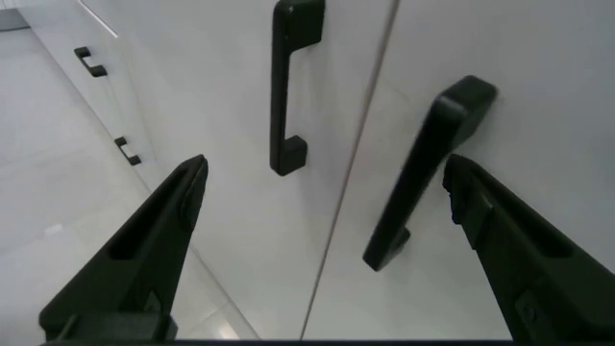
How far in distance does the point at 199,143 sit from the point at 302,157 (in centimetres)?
17.8

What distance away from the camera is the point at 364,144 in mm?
147

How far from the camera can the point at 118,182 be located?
0.91 m

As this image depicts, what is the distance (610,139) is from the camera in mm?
79

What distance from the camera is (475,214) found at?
0.10 meters

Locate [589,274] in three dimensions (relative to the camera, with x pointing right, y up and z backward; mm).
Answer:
(63, -23, -69)

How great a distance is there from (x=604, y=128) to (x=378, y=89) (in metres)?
0.07

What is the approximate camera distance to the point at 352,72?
0.14 metres

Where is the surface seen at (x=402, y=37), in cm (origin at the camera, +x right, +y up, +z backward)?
(3.4, 4.8, -11.0)

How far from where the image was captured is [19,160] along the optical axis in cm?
93.8

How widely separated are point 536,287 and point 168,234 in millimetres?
94

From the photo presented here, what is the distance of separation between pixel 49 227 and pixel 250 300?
66.3cm

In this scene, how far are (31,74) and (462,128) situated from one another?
5.359 feet

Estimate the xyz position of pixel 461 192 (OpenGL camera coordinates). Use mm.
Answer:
(54, -7, -107)

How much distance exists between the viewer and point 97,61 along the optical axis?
575 millimetres

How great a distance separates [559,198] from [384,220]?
56 mm

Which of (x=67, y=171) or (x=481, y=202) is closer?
(x=481, y=202)

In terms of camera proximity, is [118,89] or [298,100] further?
[118,89]

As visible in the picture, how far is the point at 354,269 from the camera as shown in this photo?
0.20 metres

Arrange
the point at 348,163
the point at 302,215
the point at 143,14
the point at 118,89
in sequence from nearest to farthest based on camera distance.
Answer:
the point at 348,163, the point at 302,215, the point at 143,14, the point at 118,89

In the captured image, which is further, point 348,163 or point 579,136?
point 348,163

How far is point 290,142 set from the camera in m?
0.18

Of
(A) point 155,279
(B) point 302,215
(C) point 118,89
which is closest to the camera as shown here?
(A) point 155,279
